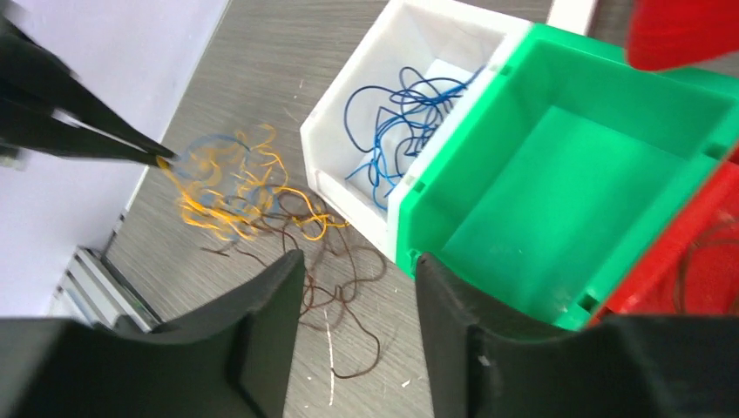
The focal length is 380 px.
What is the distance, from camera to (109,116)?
9.53 inches

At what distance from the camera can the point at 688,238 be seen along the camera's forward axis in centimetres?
16.4

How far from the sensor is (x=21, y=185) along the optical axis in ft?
1.787

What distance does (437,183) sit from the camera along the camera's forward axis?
0.785 feet

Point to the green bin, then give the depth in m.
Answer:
(541,209), 0.270 m

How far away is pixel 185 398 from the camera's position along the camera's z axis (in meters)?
0.057

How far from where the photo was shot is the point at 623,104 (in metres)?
0.226

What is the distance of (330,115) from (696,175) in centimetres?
23.7

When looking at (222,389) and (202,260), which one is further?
(202,260)

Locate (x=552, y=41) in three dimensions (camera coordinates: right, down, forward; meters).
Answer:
(0.110, -0.101, 0.220)

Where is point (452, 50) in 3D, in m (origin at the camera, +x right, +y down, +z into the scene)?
(0.073, -0.136, 0.313)

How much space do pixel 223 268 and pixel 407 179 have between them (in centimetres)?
28.0

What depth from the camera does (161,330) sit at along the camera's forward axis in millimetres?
69

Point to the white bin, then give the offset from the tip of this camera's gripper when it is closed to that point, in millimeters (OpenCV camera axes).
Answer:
(348, 139), offset (-12, -84, 188)

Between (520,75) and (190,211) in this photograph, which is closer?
(520,75)

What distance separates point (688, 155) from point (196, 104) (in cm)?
57.3

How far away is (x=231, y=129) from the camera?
49.7 centimetres

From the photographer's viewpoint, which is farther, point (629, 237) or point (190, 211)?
point (190, 211)

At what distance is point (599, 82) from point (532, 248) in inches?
4.47
